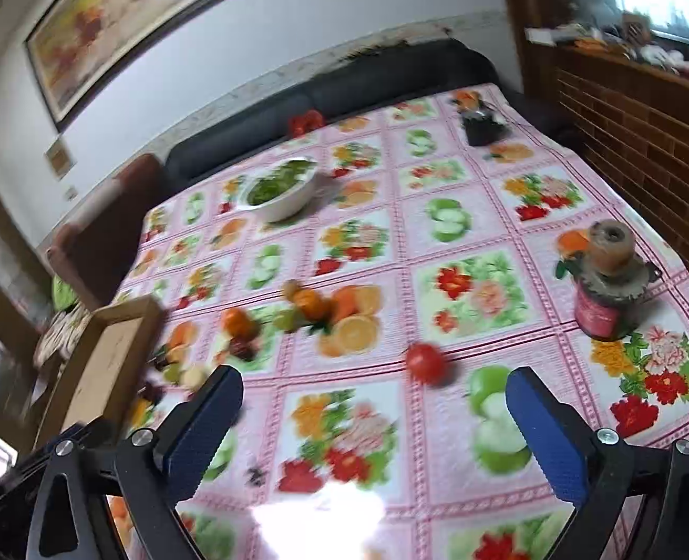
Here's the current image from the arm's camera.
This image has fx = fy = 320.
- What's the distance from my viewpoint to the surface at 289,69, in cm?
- 149.9 centimeters
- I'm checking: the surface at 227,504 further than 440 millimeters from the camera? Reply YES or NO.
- NO
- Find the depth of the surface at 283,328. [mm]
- 329 millimeters
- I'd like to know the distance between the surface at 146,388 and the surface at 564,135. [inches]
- 54.2 inches
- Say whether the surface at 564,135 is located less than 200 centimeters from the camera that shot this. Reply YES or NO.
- YES
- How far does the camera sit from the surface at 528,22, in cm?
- 97.1 centimeters
